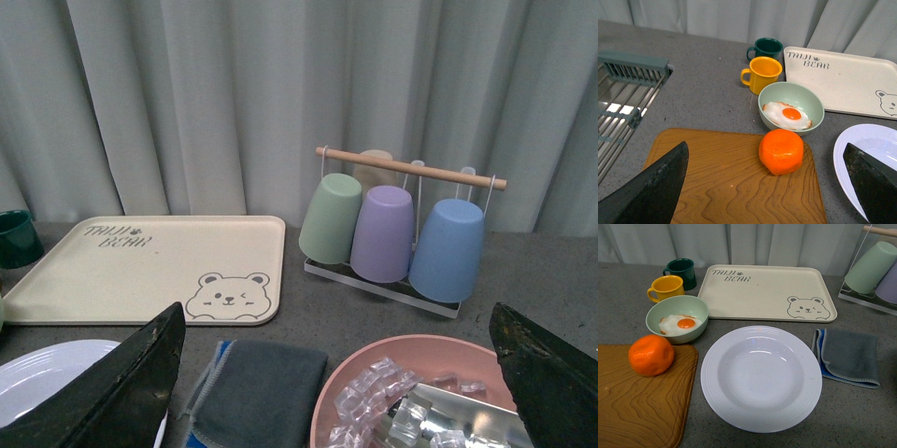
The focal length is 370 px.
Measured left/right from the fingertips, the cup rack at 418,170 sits 15.0 centimeters right.
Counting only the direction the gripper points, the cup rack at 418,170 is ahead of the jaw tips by 39.7 centimeters.
